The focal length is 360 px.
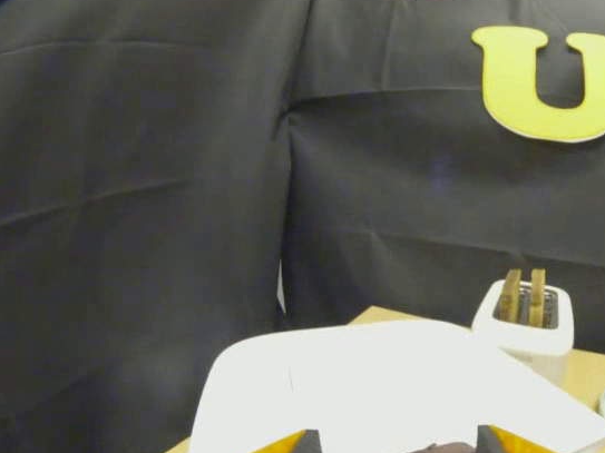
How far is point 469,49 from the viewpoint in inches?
25.84

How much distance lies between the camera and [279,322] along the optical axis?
105.7 cm

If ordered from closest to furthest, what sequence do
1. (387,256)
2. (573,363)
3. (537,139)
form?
(573,363)
(537,139)
(387,256)

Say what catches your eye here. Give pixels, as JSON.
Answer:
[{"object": "rice cooker", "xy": [390, 377]}]

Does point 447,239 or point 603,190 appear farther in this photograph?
point 447,239

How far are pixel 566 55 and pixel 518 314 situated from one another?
2.075 ft

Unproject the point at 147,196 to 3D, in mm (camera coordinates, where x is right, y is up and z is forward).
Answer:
(-353, 87, 752)

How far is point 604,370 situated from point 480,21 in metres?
0.91

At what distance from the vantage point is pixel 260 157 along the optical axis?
952mm

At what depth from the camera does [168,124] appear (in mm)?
764

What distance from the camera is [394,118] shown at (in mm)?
786

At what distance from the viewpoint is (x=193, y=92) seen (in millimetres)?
792

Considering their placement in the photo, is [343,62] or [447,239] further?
[343,62]

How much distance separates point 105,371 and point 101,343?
0.08 meters

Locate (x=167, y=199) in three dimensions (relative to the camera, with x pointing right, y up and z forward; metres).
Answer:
(-0.316, 0.079, 0.789)

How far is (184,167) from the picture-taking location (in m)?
0.81

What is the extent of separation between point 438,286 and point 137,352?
73.3 centimetres

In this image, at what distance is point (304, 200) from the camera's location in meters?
0.98
